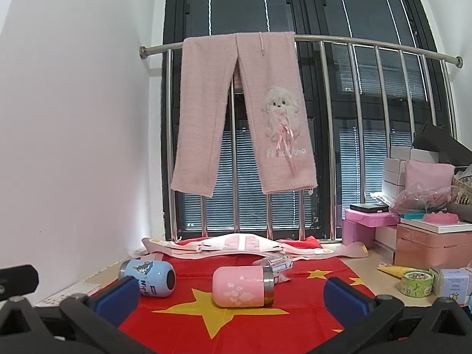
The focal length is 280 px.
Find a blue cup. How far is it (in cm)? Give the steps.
Position in the image: (150, 277)
Edge pixels: (144, 296), (150, 259)
Size in the image = √((150 - 144)² + (296 - 259)²) = 37 px
Actual size ≈ 7.8 cm
Distance = focal length × actual size / size in the image = 280 × 7.8 / 37 = 59.0 cm
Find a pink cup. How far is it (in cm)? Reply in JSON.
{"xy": [241, 286], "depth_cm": 49.0}
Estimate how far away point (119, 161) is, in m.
0.913
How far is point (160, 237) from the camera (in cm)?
119.6
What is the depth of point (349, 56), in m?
0.994
